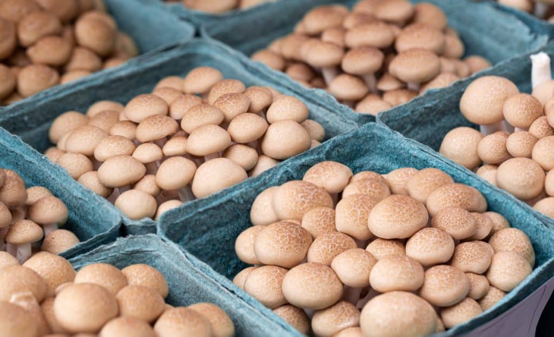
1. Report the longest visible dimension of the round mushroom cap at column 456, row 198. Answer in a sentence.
The length of the round mushroom cap at column 456, row 198 is about 0.022 m.
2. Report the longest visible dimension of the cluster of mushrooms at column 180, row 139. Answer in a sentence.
The length of the cluster of mushrooms at column 180, row 139 is about 0.113 m.
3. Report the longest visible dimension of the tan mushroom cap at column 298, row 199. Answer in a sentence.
The length of the tan mushroom cap at column 298, row 199 is about 0.022 m.
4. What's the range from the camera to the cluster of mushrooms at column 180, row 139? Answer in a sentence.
The picture puts the cluster of mushrooms at column 180, row 139 at a depth of 0.417 m.
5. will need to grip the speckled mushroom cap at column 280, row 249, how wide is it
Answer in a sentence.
The true width of the speckled mushroom cap at column 280, row 249 is 0.021 m.
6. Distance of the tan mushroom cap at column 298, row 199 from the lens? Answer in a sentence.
In camera coordinates, the tan mushroom cap at column 298, row 199 has a depth of 0.386 m.
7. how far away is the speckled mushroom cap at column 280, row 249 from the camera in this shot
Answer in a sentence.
The camera is separated from the speckled mushroom cap at column 280, row 249 by 0.362 m.
